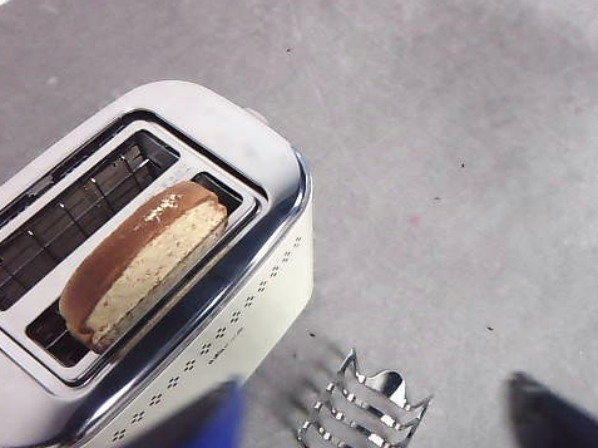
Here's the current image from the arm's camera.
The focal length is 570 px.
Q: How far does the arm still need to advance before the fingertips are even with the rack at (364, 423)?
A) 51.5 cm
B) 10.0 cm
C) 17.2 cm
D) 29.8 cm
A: D
